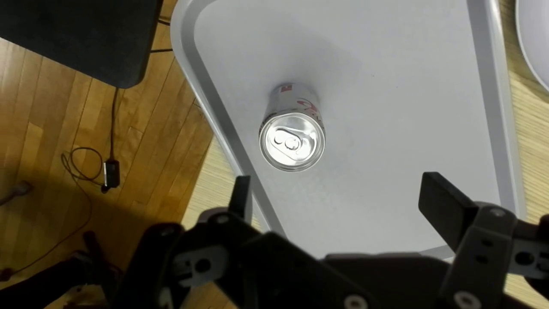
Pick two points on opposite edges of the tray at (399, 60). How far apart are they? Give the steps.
Actual size ≈ 32.3 cm
Edges: (212, 129), (514, 129)
Size in the image = 514 - 212 = 302 px
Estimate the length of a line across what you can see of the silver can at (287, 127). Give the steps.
Actual size ≈ 5.1 cm
Edges: (260, 127), (324, 127)
Size in the image = 324 - 260 = 64 px
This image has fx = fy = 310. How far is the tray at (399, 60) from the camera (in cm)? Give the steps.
Distance = focal length · actual size / size in the image = 310 · 32.3 / 302 = 33.2 cm
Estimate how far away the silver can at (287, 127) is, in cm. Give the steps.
Distance = focal length · actual size / size in the image = 310 · 5.1 / 64 = 24.7 cm
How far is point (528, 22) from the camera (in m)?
0.298
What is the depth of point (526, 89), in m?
0.331
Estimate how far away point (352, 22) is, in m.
0.314
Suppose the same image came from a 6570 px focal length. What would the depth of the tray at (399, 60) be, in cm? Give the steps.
Distance = focal length · actual size / size in the image = 6570 · 32.3 / 302 = 702.7 cm
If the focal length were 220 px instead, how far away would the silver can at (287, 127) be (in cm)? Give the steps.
Distance = focal length · actual size / size in the image = 220 · 5.1 / 64 = 17.5 cm
